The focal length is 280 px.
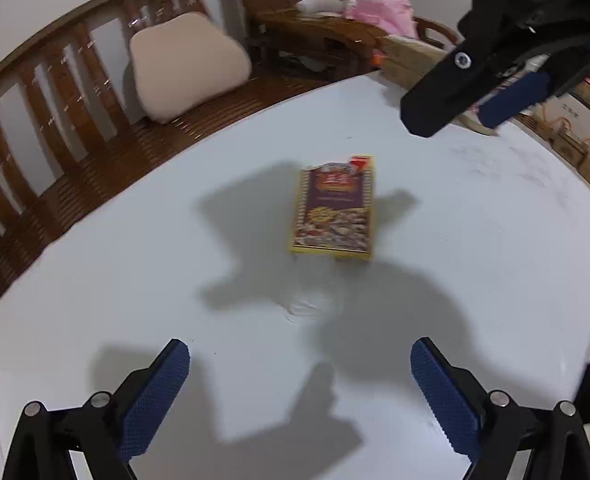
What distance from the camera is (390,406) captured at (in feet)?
0.47

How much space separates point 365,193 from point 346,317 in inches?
3.63

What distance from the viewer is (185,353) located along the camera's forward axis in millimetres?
103

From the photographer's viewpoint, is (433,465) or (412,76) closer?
(433,465)

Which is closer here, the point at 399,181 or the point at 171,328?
the point at 171,328

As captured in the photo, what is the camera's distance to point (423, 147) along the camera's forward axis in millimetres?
287

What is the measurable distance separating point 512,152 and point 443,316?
0.29 metres

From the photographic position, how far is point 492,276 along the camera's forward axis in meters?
0.19

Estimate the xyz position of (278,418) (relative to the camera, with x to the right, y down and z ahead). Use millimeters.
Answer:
(-10, 108, 146)

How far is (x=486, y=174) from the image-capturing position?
0.848 ft

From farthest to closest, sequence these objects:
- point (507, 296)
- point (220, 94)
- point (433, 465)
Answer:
1. point (220, 94)
2. point (507, 296)
3. point (433, 465)

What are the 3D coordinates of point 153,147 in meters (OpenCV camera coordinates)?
(-0.436, -0.295, 0.758)

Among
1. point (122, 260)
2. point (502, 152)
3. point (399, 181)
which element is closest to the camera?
point (122, 260)

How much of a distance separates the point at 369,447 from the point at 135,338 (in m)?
0.18

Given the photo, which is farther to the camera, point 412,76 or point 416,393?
point 412,76

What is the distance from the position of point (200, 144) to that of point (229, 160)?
63mm

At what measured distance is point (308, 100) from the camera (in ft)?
1.20

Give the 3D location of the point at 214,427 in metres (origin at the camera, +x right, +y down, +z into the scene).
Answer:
(-0.052, 0.118, 0.143)

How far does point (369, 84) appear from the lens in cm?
39.4

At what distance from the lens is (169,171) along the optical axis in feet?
0.97

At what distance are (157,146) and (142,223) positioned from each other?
63.9cm

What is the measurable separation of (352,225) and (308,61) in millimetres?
1020

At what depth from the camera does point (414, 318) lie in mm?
177
